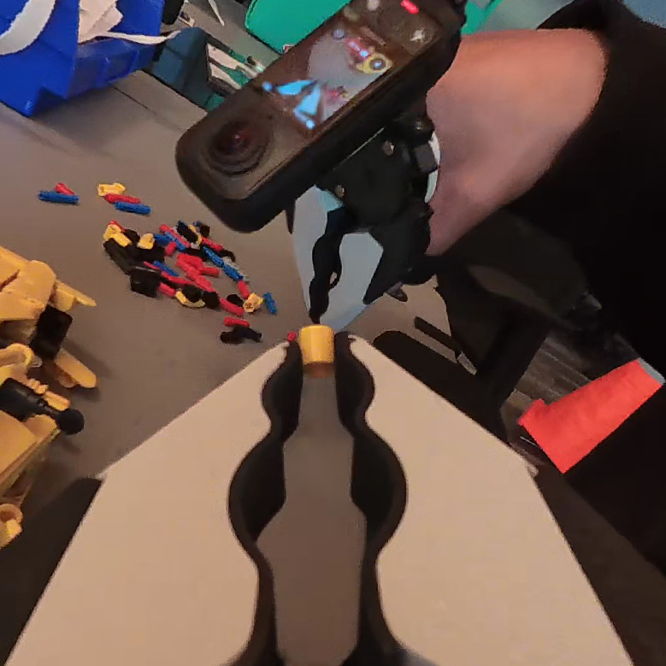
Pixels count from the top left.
**In three-dimensional space, how far apart are the surface at (662,64) and the surface at (4,516), in inches? Leave out the unit.**
13.0

**Estimate how far from the lens the surface at (56,254) is. (in inches) Leave out the unit.**
14.2

**The surface at (4,516) is how far from the camera, in inches? Leave out the unit.**
7.4

**Which is more close to camera, the surface at (621,307) or the surface at (37,94)?**
surface at (621,307)

